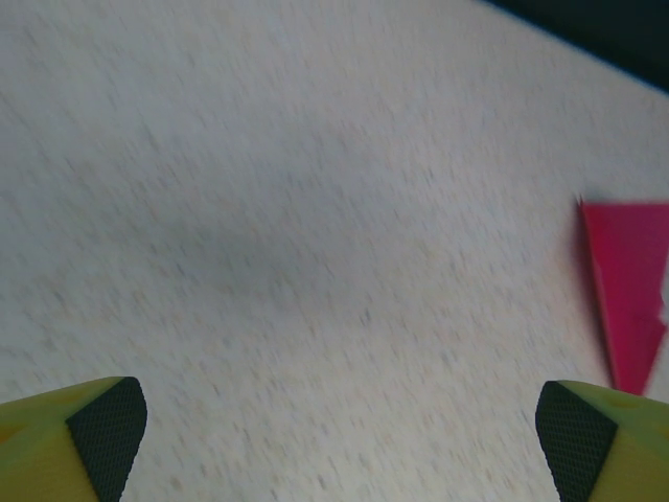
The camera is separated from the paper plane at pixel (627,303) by 12.8in.
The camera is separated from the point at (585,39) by 20.6in.
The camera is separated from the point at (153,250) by 9.8in.
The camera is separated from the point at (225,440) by 8.8in.
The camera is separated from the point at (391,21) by 16.0in.
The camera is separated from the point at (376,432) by 9.9in.
